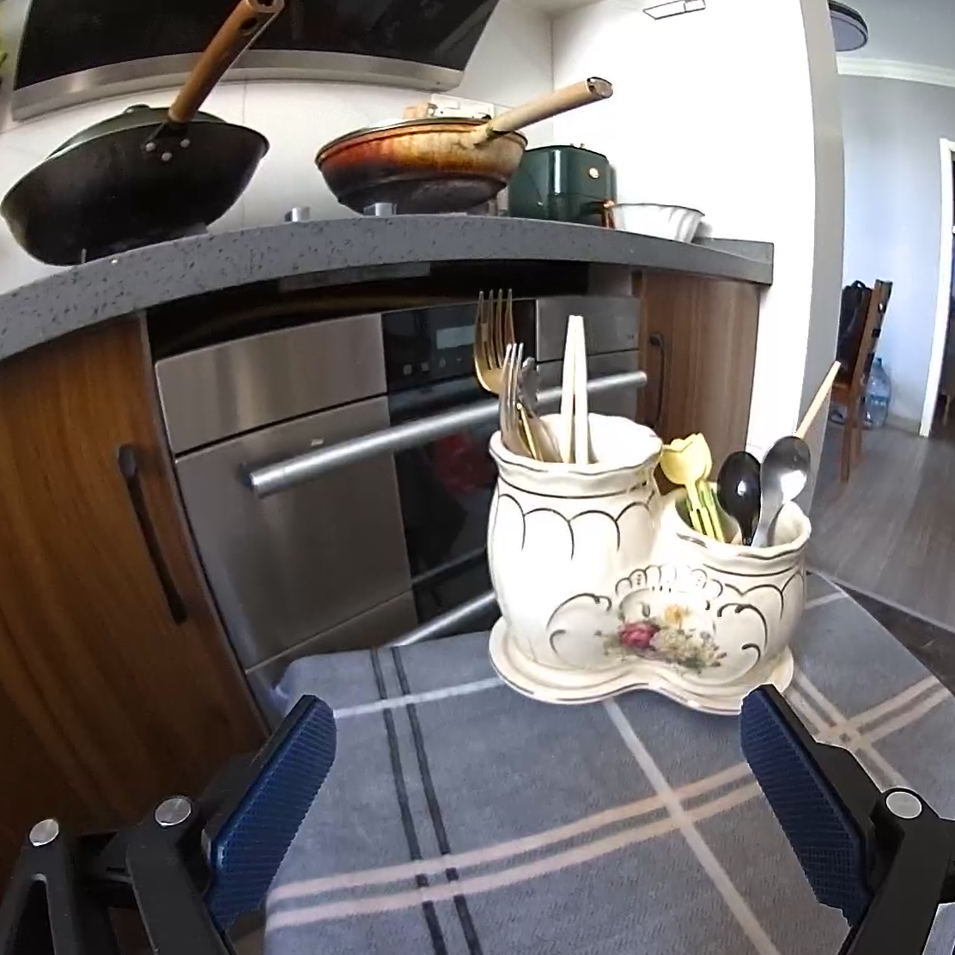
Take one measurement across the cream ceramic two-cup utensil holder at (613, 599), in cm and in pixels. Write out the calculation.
Actual size ≈ 15.9 cm
Edge pixels: (488, 552), (804, 573)
Size in pixels = √((804 − 488)² + (573 − 552)²) = 317 px
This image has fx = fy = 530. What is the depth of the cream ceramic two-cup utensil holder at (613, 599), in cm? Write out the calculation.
Depth = focal length × actual size ÷ size in pixels = 530 × 15.9 ÷ 317 = 26.6 cm
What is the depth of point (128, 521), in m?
0.307
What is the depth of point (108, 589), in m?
0.307
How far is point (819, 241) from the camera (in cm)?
79.7
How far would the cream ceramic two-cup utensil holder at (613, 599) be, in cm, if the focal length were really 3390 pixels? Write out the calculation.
Depth = focal length × actual size ÷ size in pixels = 3390 × 15.9 ÷ 317 = 170.0 cm
